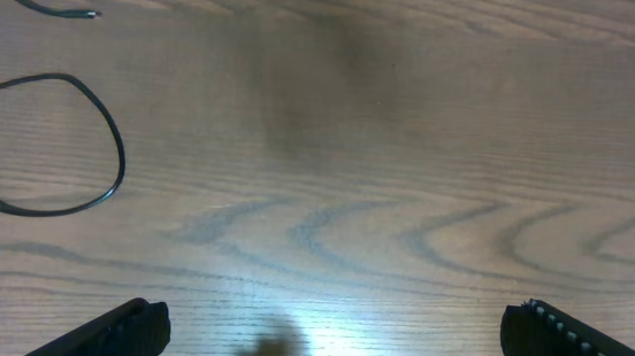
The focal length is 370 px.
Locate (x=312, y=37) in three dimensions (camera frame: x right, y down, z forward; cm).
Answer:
(-0.4, -14.1, 38.1)

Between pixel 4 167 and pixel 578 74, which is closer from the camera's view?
pixel 4 167

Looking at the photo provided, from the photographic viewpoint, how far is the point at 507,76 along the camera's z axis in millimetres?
385

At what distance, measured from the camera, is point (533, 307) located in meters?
0.082

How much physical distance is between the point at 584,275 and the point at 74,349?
17.55 inches

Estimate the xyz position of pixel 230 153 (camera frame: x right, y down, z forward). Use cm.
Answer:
(-8.3, -2.3, 36.5)

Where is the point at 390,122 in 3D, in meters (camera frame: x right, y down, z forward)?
(0.074, -0.056, 0.375)

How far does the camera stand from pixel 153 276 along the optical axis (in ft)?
1.153

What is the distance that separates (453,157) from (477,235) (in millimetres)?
83

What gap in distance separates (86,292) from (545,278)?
17.52 inches

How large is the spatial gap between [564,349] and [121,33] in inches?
16.62

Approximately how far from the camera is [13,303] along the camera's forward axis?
1.130ft

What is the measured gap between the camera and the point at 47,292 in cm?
34.7

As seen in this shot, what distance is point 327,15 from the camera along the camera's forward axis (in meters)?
0.384

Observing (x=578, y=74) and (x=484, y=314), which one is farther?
(x=578, y=74)

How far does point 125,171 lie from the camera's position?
36.0cm

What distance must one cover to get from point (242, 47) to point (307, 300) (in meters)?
0.255

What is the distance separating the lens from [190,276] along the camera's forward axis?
35.3cm

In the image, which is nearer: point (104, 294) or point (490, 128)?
point (104, 294)

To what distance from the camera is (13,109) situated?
0.362m

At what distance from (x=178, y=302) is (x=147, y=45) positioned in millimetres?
248
